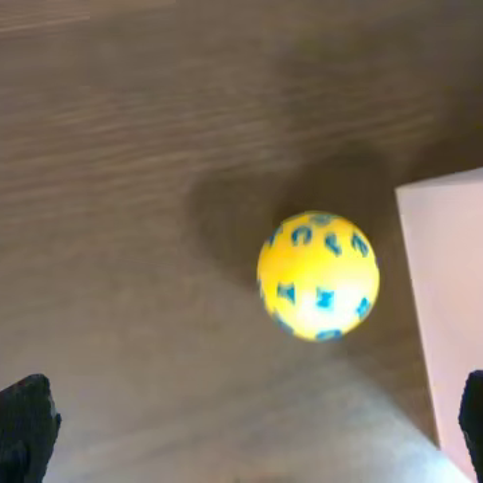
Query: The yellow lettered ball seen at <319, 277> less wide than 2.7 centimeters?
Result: Nope.
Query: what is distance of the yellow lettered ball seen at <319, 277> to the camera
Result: Looks like 8.1 inches.
